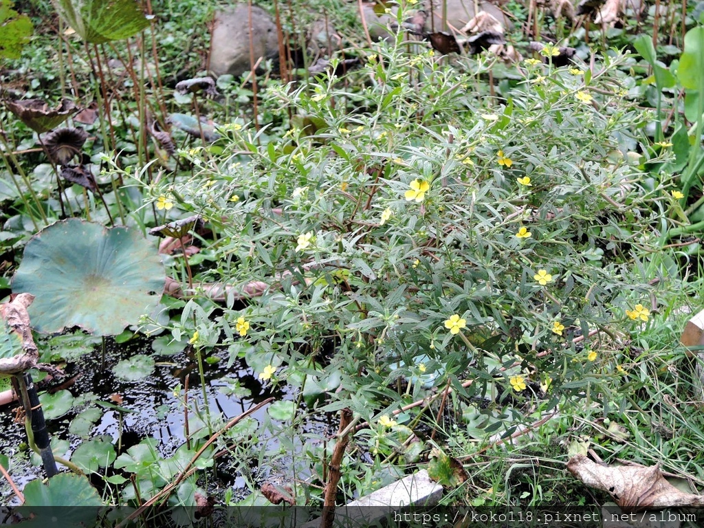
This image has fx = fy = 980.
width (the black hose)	2 centimetres.
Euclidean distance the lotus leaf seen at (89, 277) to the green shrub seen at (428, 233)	82 centimetres.
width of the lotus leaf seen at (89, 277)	27 centimetres.
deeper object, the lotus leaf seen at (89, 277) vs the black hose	The lotus leaf.
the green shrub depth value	122 centimetres.
